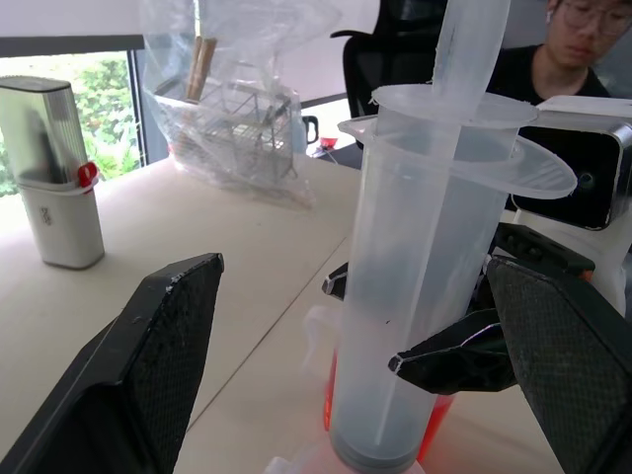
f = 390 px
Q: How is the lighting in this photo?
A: Bright, with daylight from windows
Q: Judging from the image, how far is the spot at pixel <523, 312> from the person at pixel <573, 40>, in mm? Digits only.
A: 1021
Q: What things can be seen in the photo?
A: A large clear plastic syringe, black gripper fingers, a clear plastic bag, a white and silver container, a black chair and a person are in view.
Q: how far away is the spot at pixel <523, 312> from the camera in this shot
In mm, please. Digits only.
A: 83
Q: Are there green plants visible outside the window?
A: Yes, green leaves can be seen through the window on the left.
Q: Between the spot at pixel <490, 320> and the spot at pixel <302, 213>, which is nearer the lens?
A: spot at pixel <490, 320>
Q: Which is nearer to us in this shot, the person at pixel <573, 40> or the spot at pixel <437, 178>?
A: spot at pixel <437, 178>
